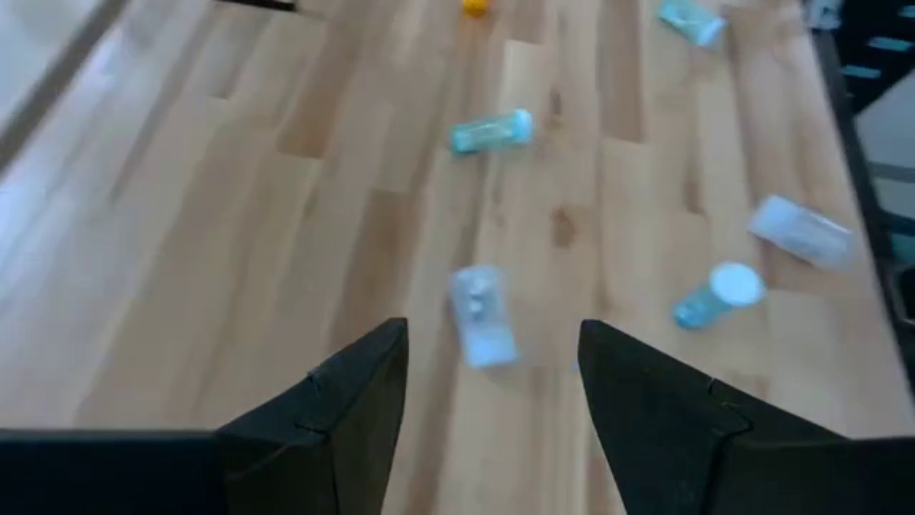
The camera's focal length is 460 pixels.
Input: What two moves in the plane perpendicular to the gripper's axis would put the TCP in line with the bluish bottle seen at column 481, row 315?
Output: Move 0.1 inches right and 3.1 inches down.
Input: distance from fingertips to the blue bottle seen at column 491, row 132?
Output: That's about 11.6 inches.
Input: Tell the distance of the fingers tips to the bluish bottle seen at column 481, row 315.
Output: Looks like 7.4 inches.
